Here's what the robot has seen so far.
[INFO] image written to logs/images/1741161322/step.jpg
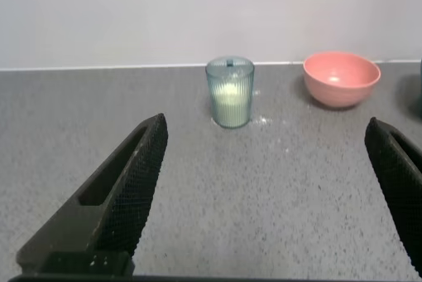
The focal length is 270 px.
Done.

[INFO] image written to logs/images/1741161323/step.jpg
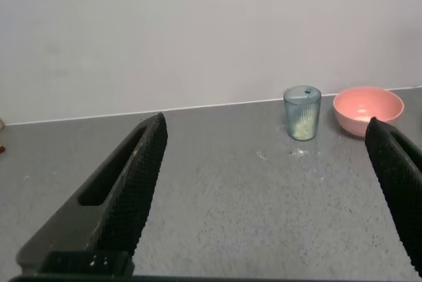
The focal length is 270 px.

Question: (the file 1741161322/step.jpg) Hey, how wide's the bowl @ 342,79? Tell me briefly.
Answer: The bowl @ 342,79: about 13.7cm.

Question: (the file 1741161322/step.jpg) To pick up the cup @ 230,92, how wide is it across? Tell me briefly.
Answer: Around 7.5cm across.

